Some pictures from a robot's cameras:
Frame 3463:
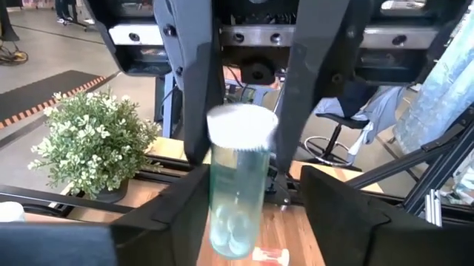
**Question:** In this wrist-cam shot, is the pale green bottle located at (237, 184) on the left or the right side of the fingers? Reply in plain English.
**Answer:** Pretty sure it's left.

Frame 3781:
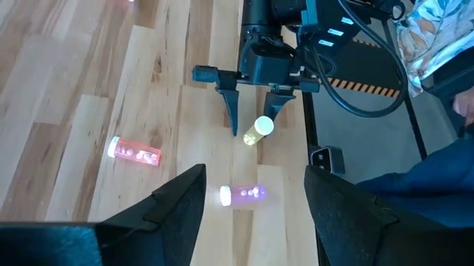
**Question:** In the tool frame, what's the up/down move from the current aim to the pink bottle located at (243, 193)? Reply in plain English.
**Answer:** Just 5.9 inches down.

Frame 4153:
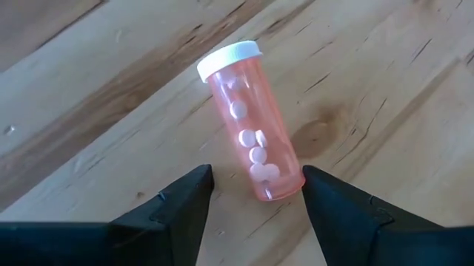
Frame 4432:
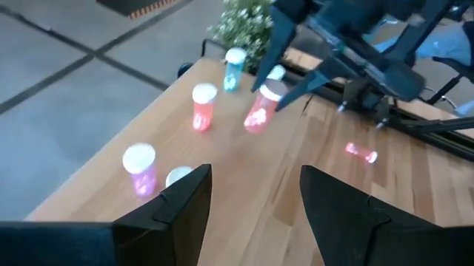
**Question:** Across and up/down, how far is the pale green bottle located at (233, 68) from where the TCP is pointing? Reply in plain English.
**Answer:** Move 0.7 inches left and 1.1 inches up.

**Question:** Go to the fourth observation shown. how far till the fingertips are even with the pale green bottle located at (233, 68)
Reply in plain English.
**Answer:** The pale green bottle located at (233, 68): 10.4 inches.

